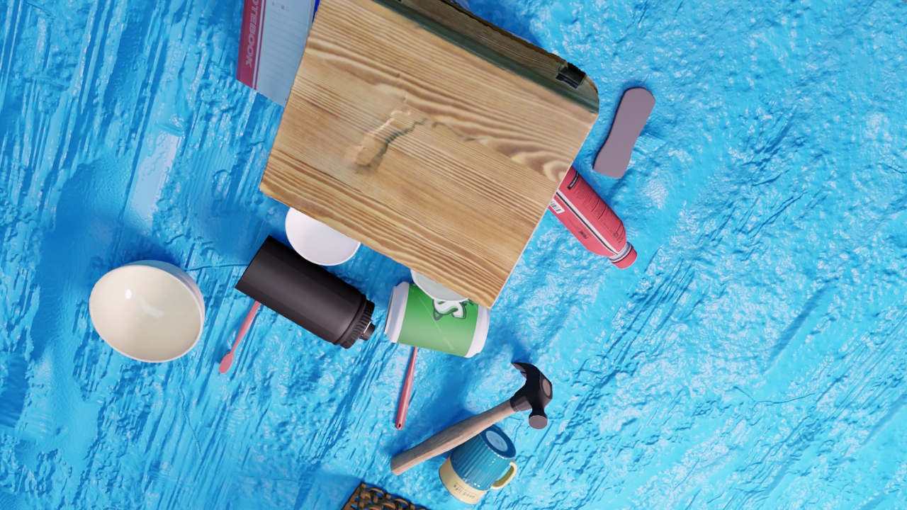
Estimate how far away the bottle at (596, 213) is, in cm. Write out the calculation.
Opposite edges: (560, 185), (631, 264)
True span ≈ 14.7 cm
Span in pixels = √((631 - 560)² + (264 - 185)²) = 106 px
Focal length ≈ 650 px
Depth = focal length × true span / span in pixels = 650 × 14.7 / 106 = 90.1 cm
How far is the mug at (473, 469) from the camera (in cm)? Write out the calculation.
Opposite edges: (443, 485), (513, 442)
True span ≈ 13.2 cm
Span in pixels = √((513 - 443)² + (485 - 442)²) = 82 px
Depth = focal length × true span / span in pixels = 650 × 13.2 / 82 = 104.6 cm
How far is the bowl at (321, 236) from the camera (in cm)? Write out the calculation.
Opposite edges: (285, 219), (354, 255)
True span ≈ 10.6 cm
Span in pixels = √((354 - 285)² + (255 - 219)²) = 78 px
Depth = focal length × true span / span in pixels = 650 × 10.6 / 78 = 88.3 cm
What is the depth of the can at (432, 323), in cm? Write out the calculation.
Opposite edges: (387, 309), (488, 330)
True span ≈ 14.7 cm
Span in pixels = √((488 - 387)² + (330 - 309)²) = 103 px
Depth = focal length × true span / span in pixels = 650 × 14.7 / 103 = 92.8 cm
